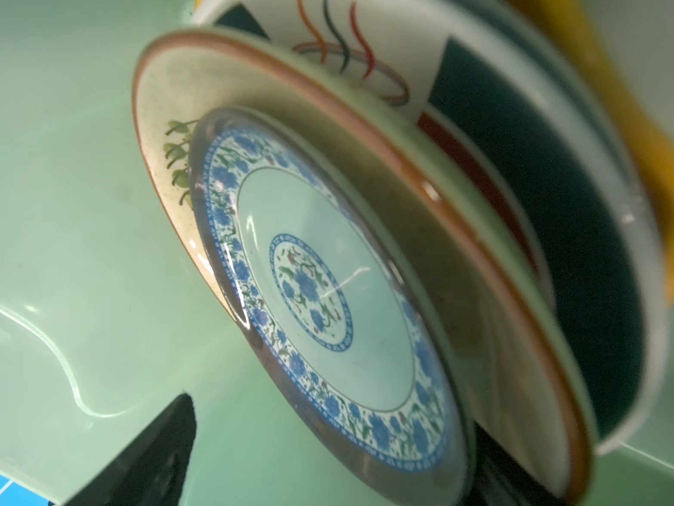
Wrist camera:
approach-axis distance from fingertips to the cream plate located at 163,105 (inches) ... 1.9
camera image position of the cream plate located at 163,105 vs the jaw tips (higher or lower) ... higher
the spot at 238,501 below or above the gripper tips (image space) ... below
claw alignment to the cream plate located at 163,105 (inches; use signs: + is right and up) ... -2.0, 3.3
